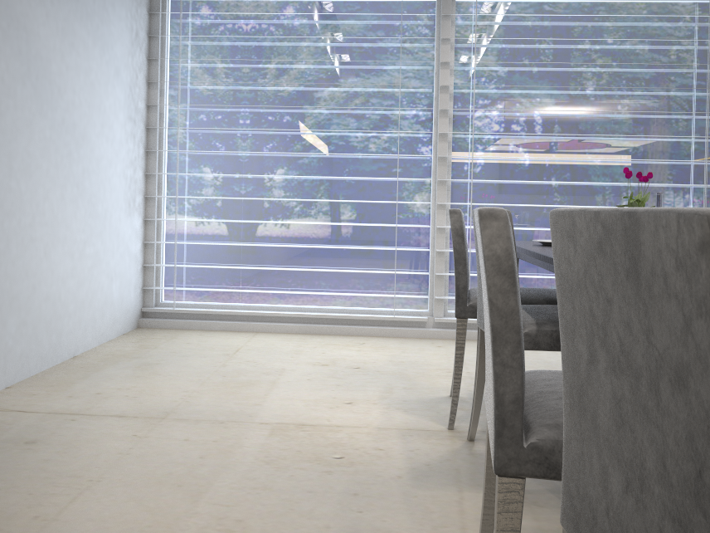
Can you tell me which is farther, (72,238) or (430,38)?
(430,38)

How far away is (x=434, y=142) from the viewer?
4388 millimetres

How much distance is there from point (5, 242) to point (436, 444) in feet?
6.04

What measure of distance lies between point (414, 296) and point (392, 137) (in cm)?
97

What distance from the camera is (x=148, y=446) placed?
2.31 metres

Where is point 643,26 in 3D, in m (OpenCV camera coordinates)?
(1.72, -1.42, 4.30)

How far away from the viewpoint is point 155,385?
3062mm

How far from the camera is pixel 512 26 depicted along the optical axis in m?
4.35

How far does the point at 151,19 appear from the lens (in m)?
4.39

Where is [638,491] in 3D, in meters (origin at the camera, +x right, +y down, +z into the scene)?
(0.25, 0.20, 0.67)

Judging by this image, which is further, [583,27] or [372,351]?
[583,27]

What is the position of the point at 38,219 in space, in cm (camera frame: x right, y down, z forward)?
(-137, -20, 314)

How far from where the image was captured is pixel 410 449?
2.35 meters

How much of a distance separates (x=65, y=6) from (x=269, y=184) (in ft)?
5.32

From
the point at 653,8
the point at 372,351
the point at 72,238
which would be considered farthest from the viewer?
the point at 653,8

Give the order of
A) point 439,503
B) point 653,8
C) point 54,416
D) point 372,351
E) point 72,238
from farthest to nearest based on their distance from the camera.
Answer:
point 653,8
point 372,351
point 72,238
point 54,416
point 439,503

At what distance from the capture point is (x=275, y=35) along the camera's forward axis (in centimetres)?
443

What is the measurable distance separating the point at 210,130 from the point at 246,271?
0.90 meters

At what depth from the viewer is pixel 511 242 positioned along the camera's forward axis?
1.06 meters

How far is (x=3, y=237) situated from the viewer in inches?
113

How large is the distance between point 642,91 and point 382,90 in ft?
5.07

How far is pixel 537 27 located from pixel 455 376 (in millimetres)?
2634

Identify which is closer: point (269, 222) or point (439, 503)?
point (439, 503)
